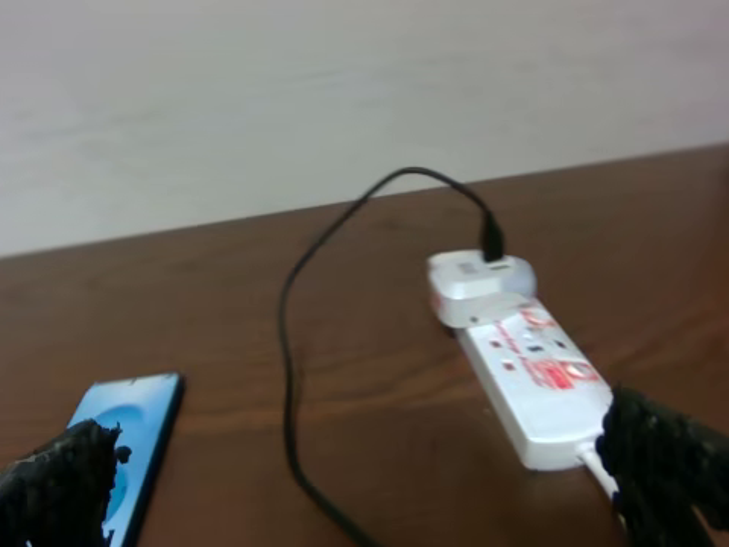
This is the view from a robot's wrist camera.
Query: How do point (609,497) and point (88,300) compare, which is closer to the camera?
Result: point (609,497)
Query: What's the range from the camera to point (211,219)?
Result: 602 millimeters
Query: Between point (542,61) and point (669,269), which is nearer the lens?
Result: point (669,269)
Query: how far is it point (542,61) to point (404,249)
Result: 276 millimeters
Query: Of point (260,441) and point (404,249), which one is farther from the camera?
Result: point (404,249)
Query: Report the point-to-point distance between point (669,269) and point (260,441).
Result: 362 millimeters
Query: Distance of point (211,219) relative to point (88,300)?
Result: 177 millimeters
